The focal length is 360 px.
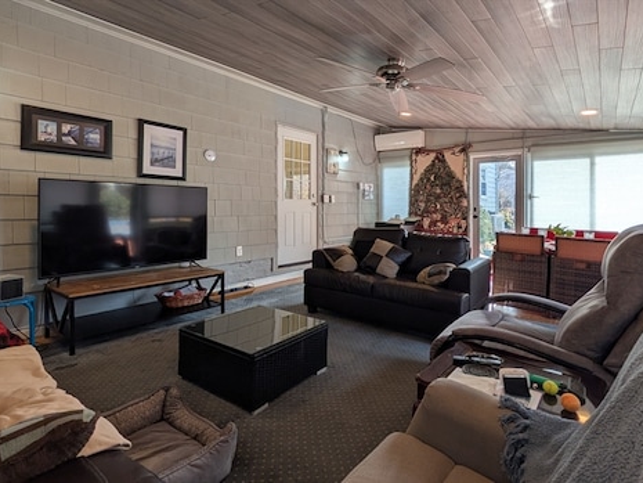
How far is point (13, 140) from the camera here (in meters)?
3.35

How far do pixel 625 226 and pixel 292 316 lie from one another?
510cm

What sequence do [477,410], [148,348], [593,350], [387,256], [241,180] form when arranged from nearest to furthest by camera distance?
[477,410]
[593,350]
[148,348]
[387,256]
[241,180]

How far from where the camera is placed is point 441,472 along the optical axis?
0.99 m

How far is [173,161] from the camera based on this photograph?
432cm

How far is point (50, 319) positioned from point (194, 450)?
2672 millimetres

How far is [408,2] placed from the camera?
95.3 inches

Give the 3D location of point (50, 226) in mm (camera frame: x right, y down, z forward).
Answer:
(-2161, -123, 3240)

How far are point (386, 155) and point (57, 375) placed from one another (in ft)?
20.2

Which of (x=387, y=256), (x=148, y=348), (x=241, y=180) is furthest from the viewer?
(x=241, y=180)

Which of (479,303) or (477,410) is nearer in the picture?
(477,410)

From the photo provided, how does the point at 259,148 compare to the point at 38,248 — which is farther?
the point at 259,148

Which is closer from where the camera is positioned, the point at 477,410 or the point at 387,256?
the point at 477,410

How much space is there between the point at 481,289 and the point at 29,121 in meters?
4.23

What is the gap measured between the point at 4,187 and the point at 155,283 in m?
1.37

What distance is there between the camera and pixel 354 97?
17.1 feet

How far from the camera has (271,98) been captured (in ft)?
17.4

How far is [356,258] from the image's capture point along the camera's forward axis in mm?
4190

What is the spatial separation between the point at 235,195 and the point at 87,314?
2100 mm

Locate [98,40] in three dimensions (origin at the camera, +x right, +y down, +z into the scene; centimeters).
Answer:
(-208, -190, 374)

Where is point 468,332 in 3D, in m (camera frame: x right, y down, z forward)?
(0.73, 0.45, 1.72)

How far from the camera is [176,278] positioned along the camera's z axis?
3740 millimetres

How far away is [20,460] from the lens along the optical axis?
88cm
